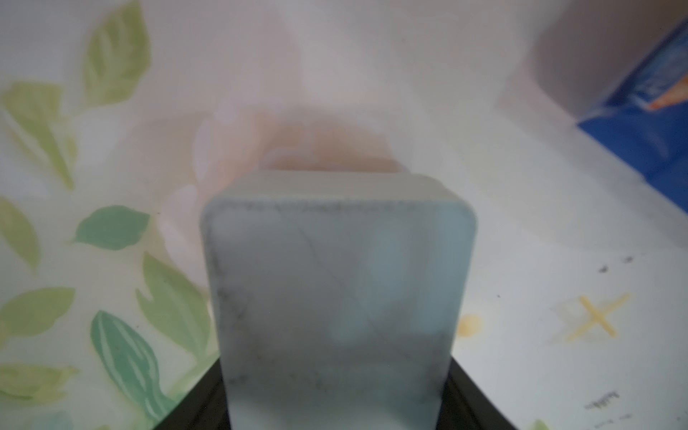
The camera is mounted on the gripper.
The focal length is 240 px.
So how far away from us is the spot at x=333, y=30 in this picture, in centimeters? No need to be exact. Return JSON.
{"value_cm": 7}

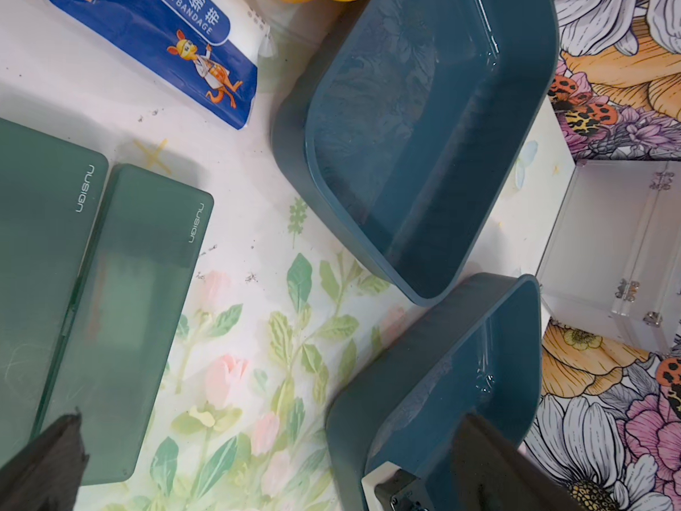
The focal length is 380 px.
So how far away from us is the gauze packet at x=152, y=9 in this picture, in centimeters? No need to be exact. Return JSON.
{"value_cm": 20}

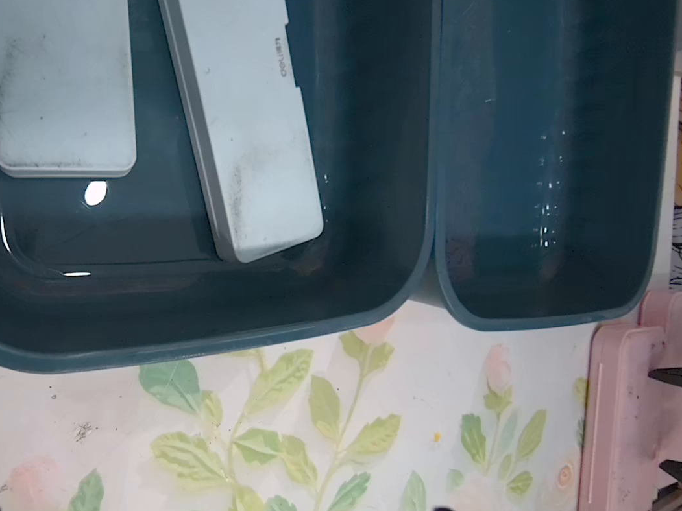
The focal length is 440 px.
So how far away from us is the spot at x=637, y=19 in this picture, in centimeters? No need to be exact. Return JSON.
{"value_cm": 44}

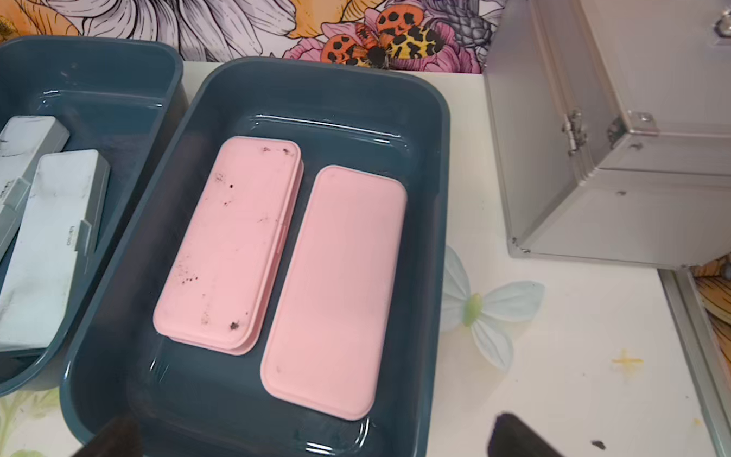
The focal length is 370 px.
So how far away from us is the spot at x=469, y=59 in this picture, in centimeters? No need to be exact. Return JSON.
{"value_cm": 50}

